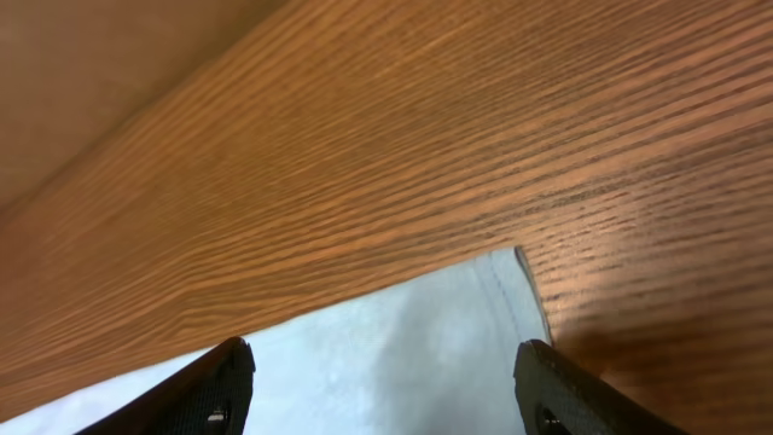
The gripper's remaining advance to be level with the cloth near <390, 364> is 4 centimetres.
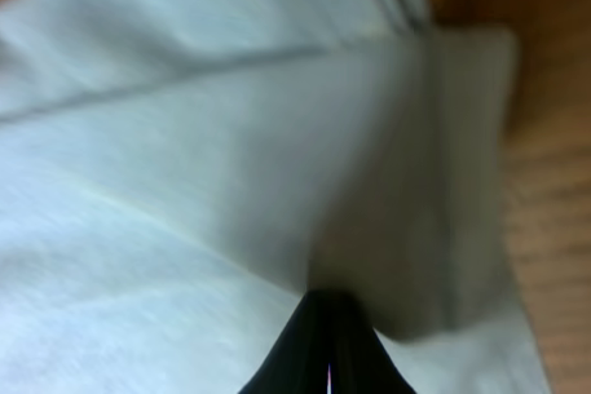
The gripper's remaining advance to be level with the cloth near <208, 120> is 2 centimetres.
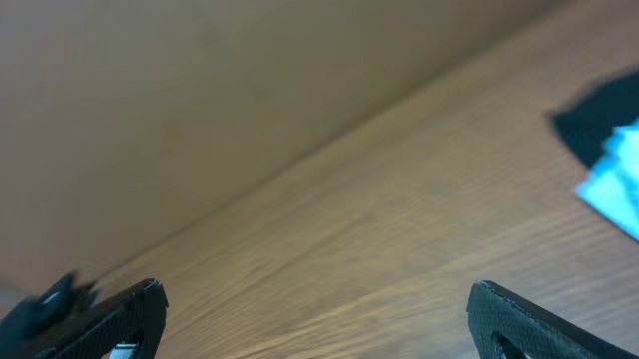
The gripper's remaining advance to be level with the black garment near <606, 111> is 24 centimetres.
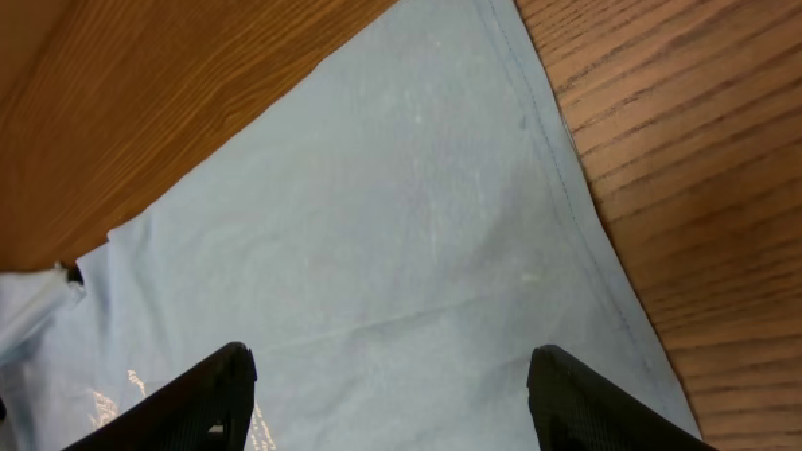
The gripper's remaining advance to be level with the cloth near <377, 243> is 14 centimetres.
